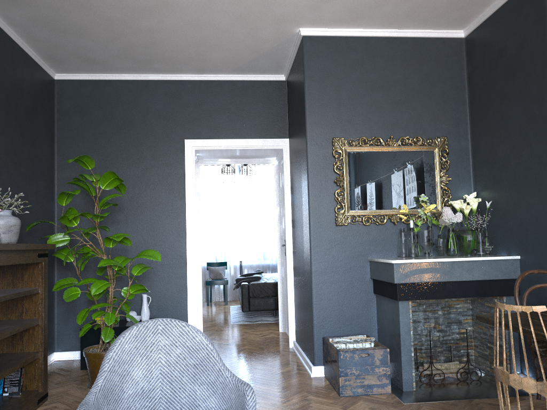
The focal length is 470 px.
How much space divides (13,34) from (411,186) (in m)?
3.68

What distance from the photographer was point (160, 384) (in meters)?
1.96

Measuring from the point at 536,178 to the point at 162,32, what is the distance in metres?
3.24

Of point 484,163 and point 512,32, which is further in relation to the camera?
point 484,163

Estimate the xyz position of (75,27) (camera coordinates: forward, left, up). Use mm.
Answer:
(4011, 1676, 1568)

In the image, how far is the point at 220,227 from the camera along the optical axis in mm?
9663

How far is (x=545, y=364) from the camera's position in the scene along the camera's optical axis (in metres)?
2.48

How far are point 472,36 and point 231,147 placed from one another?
258cm

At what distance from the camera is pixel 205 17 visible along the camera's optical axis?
3911 mm

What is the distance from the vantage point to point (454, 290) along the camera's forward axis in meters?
3.55

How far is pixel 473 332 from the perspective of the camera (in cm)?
409

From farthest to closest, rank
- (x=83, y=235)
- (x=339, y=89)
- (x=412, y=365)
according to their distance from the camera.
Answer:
(x=339, y=89) → (x=83, y=235) → (x=412, y=365)

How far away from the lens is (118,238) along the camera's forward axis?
3792 mm

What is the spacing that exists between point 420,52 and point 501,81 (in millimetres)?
818

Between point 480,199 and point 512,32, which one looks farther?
point 480,199

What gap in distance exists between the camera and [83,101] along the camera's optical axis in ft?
16.7

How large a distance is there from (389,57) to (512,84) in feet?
3.55

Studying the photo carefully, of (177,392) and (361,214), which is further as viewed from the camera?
(361,214)

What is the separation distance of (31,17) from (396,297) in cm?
362

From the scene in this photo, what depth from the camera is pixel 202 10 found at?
380cm

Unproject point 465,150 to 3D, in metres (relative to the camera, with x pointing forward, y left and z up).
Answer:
(4.26, -1.72, 0.56)

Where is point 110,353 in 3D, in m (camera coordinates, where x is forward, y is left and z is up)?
(1.85, 0.64, -0.55)

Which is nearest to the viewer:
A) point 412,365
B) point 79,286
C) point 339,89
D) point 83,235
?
point 412,365
